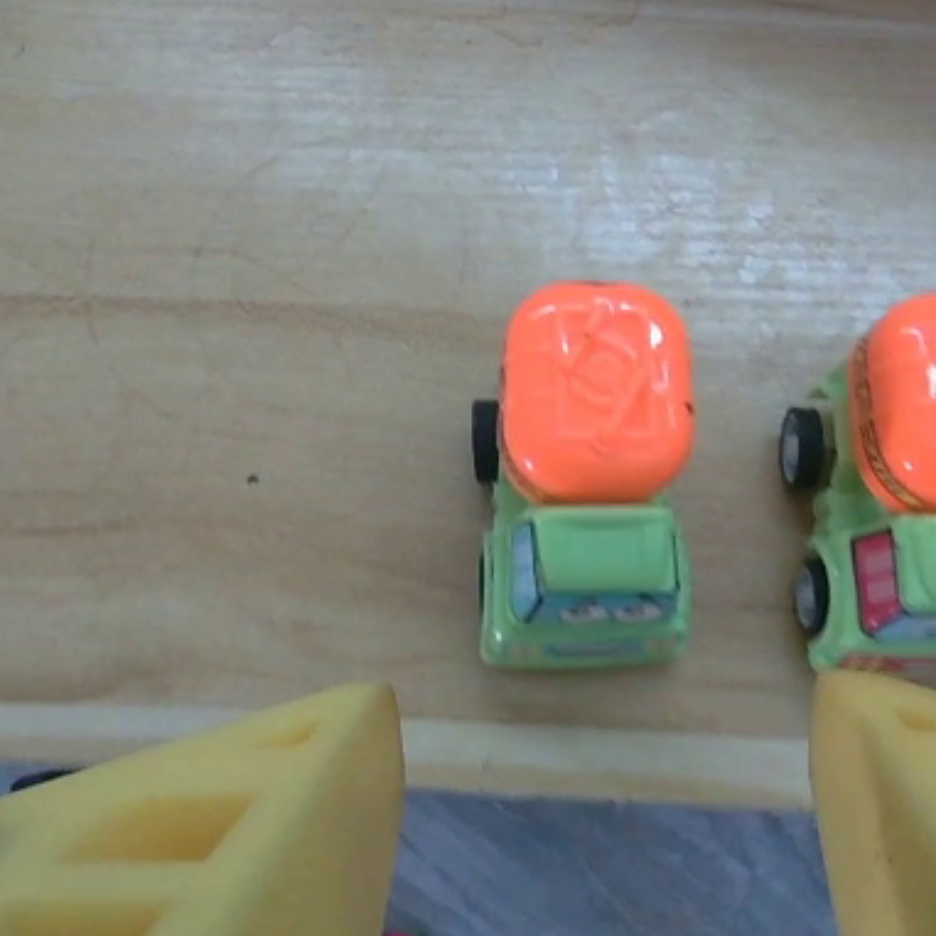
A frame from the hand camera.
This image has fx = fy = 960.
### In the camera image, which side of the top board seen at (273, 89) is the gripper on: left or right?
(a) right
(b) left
(a)

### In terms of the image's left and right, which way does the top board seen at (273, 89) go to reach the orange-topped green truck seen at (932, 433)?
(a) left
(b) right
(b)

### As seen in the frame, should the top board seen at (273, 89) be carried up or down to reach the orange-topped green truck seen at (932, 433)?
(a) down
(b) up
(a)

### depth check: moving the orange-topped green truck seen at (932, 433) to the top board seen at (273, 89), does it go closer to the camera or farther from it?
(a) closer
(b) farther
(b)

